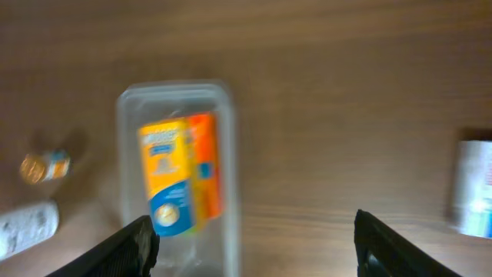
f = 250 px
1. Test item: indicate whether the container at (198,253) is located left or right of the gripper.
Left.
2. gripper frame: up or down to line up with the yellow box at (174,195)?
Down.
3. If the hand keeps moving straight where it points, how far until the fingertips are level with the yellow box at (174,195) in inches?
7.0 inches.
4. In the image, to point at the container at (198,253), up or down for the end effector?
Down.
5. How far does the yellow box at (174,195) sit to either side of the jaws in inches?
3.4 inches left.
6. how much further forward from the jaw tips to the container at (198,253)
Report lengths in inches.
8.3 inches.
